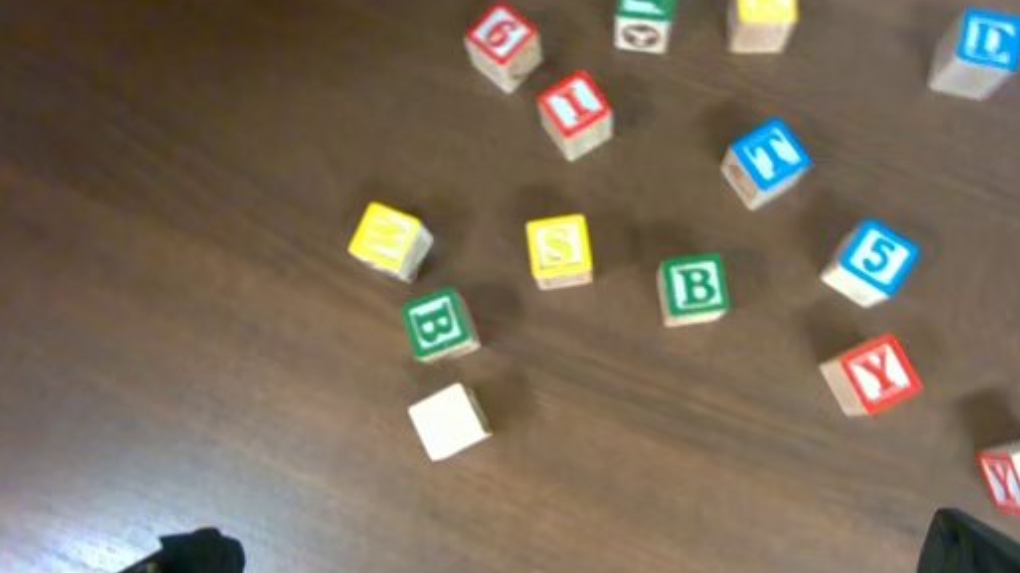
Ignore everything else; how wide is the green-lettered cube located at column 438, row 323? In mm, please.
33 mm
